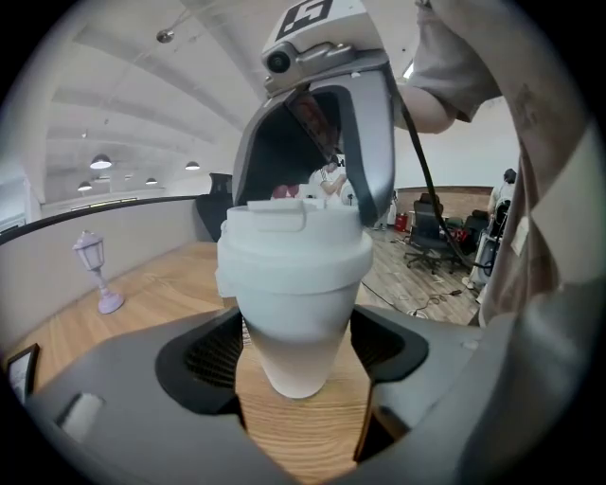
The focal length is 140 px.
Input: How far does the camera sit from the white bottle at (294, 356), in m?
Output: Close to 0.07 m.
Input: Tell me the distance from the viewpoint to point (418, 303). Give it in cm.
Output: 115 cm.
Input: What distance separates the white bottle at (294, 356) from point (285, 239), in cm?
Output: Just about 7 cm.
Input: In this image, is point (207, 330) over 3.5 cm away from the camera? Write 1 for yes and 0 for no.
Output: 1
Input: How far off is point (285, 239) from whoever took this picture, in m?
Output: It's about 0.05 m away.
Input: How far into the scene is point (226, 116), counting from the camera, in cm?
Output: It's 326 cm away.
